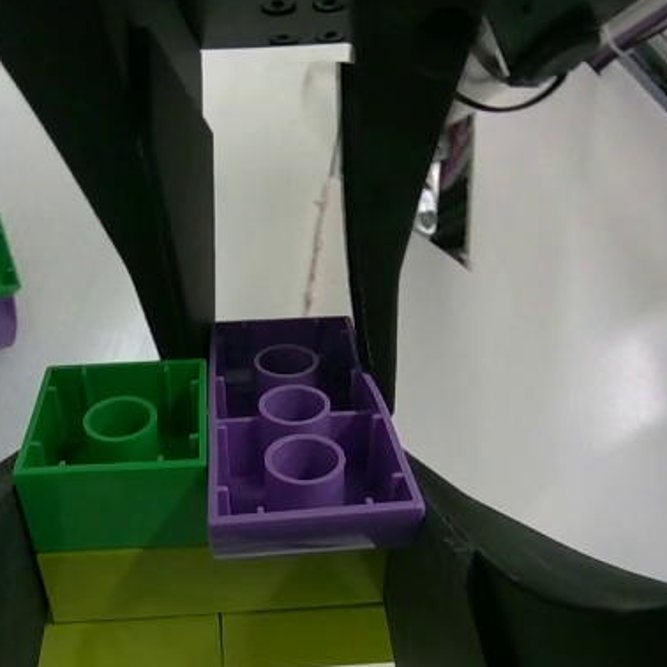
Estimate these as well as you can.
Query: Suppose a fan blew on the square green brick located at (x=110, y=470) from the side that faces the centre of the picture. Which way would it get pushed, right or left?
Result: left
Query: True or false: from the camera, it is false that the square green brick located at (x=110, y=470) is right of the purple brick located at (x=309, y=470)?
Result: true
